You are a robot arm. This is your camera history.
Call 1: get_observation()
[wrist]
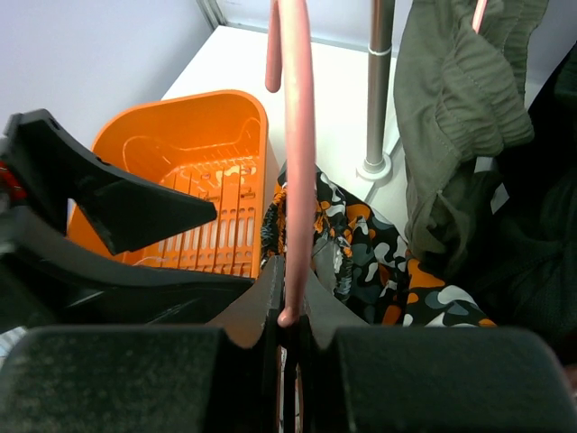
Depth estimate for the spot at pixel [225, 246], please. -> 56.9 cm.
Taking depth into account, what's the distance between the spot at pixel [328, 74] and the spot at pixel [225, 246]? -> 39.9 cm.
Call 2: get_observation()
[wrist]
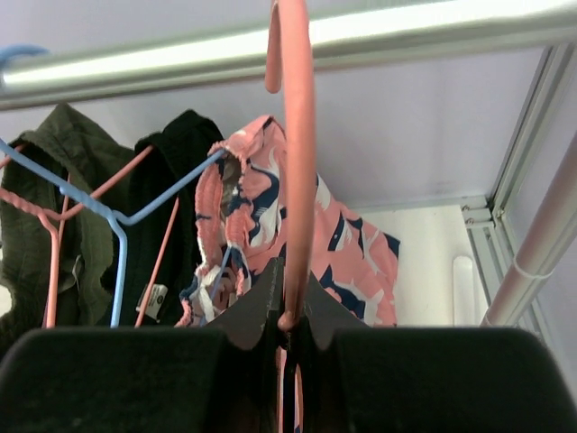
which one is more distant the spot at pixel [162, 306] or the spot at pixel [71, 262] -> The spot at pixel [71, 262].
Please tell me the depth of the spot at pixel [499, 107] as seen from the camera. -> 50.4 cm.
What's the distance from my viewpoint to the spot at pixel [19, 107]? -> 15.0 cm.
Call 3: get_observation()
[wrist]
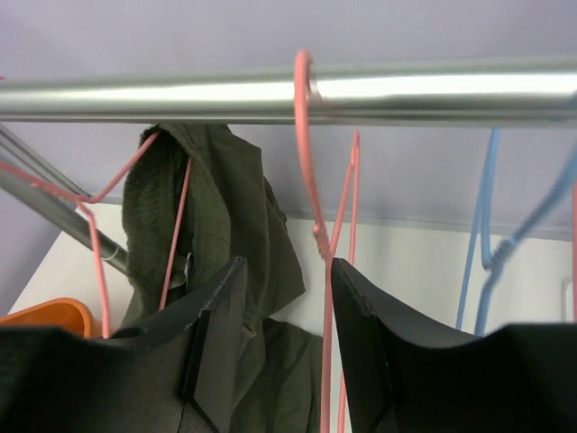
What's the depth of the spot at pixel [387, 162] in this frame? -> 55.9 cm.
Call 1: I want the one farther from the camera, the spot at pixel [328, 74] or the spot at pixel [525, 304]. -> The spot at pixel [328, 74].
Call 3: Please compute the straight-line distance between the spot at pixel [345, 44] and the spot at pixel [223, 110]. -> 32.9 cm.
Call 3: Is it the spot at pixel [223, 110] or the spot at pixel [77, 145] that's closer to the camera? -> The spot at pixel [223, 110].
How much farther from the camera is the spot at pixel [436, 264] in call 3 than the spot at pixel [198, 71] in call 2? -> 49.3 cm.
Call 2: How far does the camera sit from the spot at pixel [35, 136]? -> 36.1 cm.
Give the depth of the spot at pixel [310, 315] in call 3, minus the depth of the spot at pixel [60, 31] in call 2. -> 18.2 cm.
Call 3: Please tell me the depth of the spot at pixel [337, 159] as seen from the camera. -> 58.2 cm.
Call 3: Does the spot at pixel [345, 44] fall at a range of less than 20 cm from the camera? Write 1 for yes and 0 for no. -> 0
